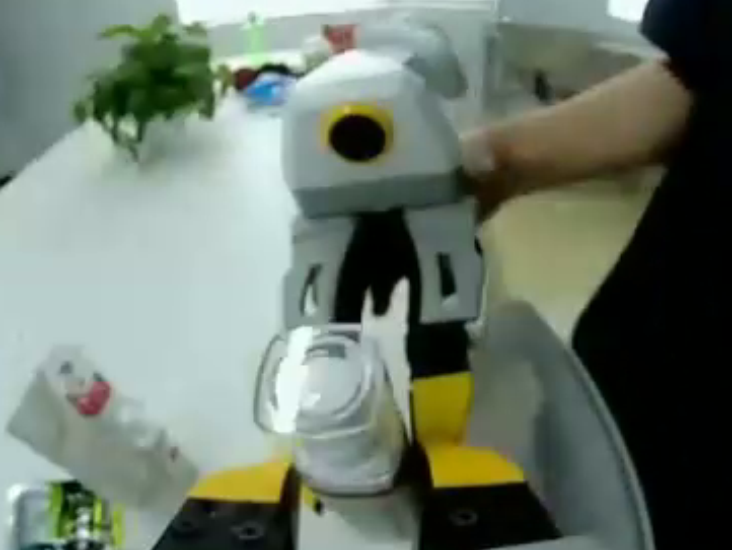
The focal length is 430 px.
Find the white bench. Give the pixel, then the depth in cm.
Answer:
[86,283], 60.4 cm

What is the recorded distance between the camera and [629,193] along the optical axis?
2.210m

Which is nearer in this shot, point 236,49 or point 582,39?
point 582,39

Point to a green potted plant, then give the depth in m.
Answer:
(151, 78), 0.790 m

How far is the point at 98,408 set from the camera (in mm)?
298

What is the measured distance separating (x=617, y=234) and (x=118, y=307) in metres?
2.170

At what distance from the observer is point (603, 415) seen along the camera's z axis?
0.247 meters

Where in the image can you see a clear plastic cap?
(333, 402)

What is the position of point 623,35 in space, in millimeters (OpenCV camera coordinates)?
(1496, -1320, 1855)

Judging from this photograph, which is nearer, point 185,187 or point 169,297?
point 169,297

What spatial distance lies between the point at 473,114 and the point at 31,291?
236.9 centimetres

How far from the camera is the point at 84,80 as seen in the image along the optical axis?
2170 millimetres

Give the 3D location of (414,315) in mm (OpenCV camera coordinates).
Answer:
(19, 16, 168)

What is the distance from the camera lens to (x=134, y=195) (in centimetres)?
81.4

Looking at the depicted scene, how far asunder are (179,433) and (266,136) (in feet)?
2.503

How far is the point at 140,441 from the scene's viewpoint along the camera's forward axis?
306mm

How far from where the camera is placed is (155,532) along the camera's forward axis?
0.325 m

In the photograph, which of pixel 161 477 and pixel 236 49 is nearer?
pixel 161 477

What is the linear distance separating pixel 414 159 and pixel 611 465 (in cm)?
22.7

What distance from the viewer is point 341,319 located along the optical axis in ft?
0.603
